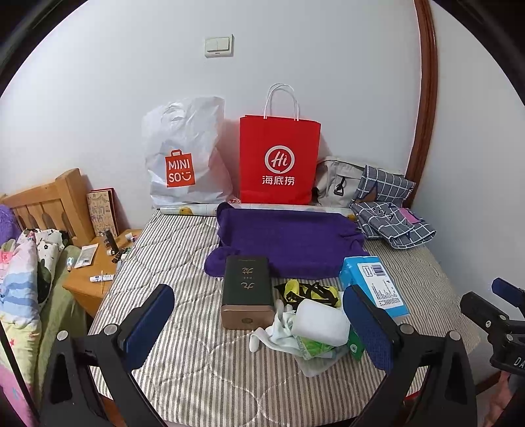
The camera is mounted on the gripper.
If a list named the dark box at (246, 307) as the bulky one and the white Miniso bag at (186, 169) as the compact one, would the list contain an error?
Yes
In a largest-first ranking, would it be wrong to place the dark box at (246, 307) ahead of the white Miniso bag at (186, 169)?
Yes
